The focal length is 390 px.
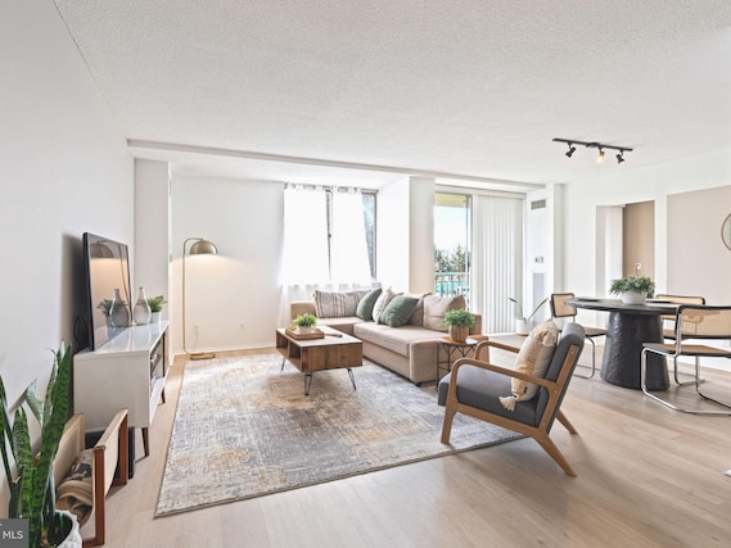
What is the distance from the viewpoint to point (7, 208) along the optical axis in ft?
4.74

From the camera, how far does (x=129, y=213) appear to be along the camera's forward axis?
4.04m

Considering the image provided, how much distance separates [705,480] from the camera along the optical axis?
2.21 m

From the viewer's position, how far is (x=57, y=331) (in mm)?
2017

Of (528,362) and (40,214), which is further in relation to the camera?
(528,362)

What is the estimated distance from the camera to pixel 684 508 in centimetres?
196

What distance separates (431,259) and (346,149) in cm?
223

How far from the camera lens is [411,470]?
89.3 inches

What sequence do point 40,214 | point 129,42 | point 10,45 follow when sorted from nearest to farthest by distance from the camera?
point 10,45
point 40,214
point 129,42

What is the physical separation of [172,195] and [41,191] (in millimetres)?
3683

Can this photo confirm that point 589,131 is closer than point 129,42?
No

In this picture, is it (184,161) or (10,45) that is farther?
(184,161)

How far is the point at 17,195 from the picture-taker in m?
1.53

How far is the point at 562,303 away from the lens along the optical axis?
16.2 ft

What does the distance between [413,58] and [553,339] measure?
1926 millimetres

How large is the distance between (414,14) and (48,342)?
249 cm

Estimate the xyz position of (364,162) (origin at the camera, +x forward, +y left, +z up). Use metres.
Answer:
(5.06, 0.03, 1.45)

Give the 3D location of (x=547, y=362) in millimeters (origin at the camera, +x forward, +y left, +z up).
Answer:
(2343, -1070, -522)

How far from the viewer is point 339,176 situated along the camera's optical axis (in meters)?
5.49

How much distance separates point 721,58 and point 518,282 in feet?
16.3

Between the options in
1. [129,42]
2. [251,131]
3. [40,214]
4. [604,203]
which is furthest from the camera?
[604,203]

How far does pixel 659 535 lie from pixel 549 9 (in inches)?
99.5

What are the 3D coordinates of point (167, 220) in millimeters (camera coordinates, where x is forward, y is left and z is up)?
(4539, 2352, 641)
